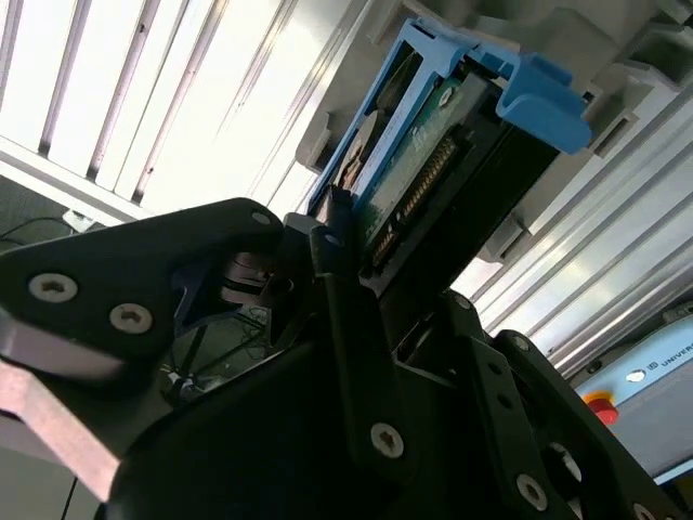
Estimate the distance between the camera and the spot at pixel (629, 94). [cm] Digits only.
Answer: 30.8
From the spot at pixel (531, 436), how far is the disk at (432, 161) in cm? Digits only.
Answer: 6.8
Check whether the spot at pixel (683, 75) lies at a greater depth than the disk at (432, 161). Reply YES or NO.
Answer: YES
